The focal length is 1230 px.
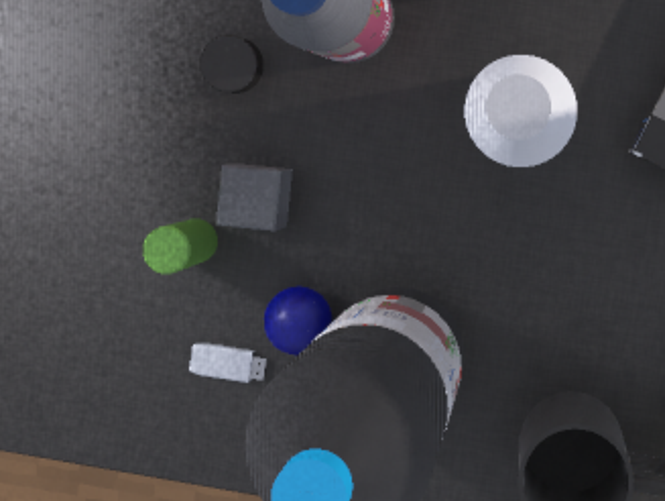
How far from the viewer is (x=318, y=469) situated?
0.50 metres

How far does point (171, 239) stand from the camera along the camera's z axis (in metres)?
0.76

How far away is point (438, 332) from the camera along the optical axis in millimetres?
713

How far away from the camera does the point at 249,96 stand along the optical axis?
80.6 centimetres

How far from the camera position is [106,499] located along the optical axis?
1.77 m

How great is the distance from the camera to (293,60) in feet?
2.62

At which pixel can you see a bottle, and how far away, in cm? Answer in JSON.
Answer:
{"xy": [326, 3], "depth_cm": 63.4}

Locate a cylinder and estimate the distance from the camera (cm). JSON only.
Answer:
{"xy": [179, 245], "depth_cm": 75.4}

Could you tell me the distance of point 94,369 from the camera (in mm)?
839

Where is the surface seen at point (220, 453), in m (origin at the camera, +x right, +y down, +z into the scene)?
(-0.071, 0.130, 0.831)

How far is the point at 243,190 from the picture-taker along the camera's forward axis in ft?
2.54
